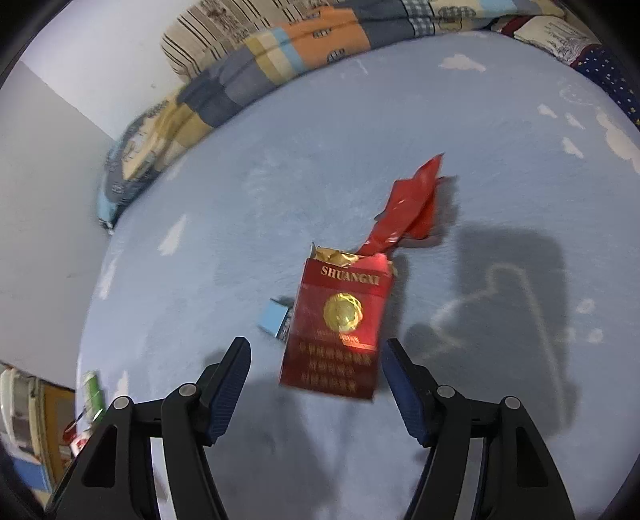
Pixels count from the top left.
Can you tell me which is farther away, the spot at pixel column 209, row 170 or the spot at pixel column 344, row 406?
the spot at pixel column 209, row 170
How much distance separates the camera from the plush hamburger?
not in this picture
Of the spot at pixel column 284, row 117 and the spot at pixel column 459, row 375, which lies nearer to the camera?
the spot at pixel column 459, row 375
